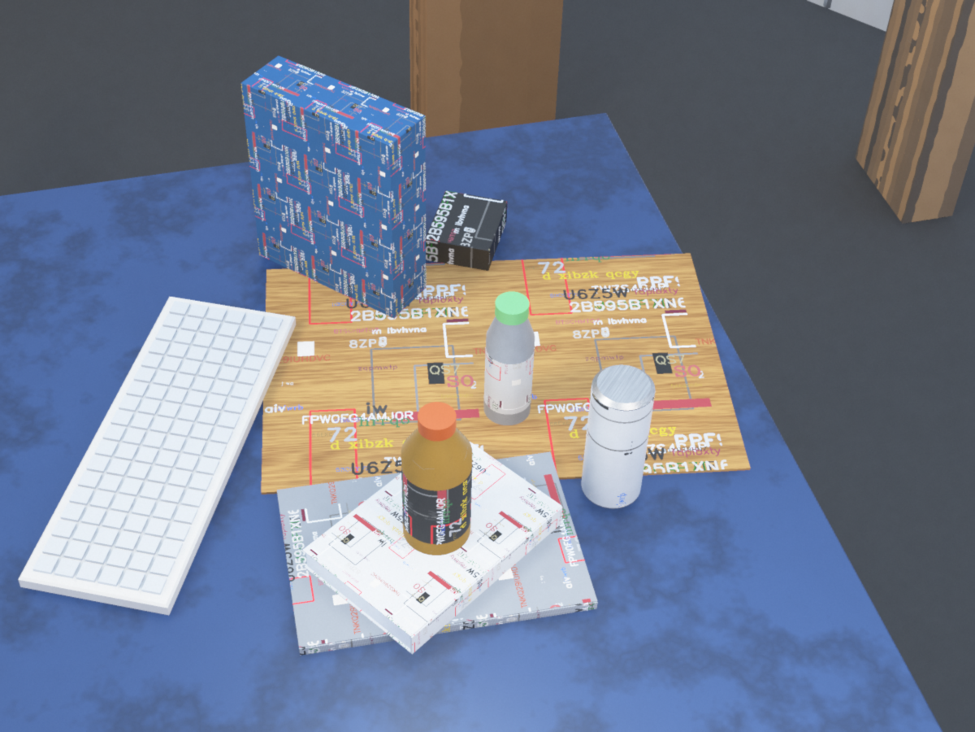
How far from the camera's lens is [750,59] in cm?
349.7

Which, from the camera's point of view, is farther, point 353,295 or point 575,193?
point 575,193

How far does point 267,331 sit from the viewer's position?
145.6 centimetres

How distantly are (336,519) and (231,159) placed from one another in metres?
2.001

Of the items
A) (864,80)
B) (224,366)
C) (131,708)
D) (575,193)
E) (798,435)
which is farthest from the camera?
(864,80)

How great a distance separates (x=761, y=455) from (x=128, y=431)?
1.897 ft

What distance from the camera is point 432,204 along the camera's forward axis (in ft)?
5.356

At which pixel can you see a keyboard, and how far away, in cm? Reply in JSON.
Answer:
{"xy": [161, 458], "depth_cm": 133.7}

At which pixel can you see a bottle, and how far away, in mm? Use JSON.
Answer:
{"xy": [436, 482], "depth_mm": 1182}

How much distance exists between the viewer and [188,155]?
10.443 ft

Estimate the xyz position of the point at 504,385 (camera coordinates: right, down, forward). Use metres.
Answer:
(0.016, 0.018, 1.363)

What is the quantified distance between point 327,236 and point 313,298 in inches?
2.89

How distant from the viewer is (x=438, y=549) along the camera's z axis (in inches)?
48.89

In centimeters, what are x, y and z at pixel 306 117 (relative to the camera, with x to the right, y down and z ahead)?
(-16.7, -22.9, 138.8)

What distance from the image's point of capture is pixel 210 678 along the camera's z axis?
3.936 ft

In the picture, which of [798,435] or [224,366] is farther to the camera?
[798,435]

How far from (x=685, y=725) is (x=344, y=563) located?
11.99 inches

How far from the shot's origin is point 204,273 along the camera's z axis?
154.3 centimetres

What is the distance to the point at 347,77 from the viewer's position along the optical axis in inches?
133.99
